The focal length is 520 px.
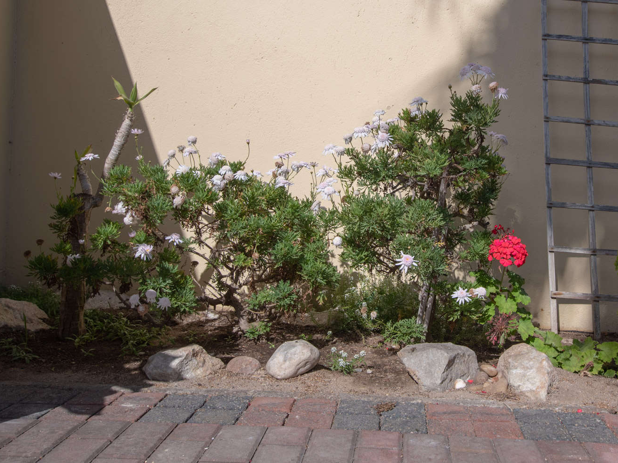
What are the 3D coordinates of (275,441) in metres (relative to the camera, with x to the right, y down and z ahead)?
(-0.16, 0.98, 2.40)

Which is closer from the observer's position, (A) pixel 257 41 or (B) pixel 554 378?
(B) pixel 554 378

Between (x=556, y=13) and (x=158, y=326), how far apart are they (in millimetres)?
4142

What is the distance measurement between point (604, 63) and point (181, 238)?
3836mm

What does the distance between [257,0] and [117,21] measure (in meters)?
1.24

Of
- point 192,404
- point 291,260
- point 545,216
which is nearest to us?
point 192,404

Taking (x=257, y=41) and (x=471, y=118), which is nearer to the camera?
(x=471, y=118)

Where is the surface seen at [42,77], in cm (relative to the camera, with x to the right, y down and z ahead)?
(-238, -138, 460)

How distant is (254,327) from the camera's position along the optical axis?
144 inches

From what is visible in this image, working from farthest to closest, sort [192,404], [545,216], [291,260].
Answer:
[545,216] > [291,260] > [192,404]

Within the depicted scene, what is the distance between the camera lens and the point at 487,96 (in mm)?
4360

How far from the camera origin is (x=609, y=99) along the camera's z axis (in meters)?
4.29

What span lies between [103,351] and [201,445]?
5.20 feet

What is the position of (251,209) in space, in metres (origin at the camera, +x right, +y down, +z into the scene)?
(-0.39, -0.15, 3.53)

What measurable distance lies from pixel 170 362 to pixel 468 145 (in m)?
2.36

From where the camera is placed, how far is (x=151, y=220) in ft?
11.4

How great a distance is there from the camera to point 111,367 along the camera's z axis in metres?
3.35

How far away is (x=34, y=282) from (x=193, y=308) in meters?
1.79

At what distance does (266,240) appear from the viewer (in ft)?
11.3

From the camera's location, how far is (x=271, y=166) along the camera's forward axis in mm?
4509

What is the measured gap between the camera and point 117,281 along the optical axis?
180 inches

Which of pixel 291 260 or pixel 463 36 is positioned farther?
pixel 463 36

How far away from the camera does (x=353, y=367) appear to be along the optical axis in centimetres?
333
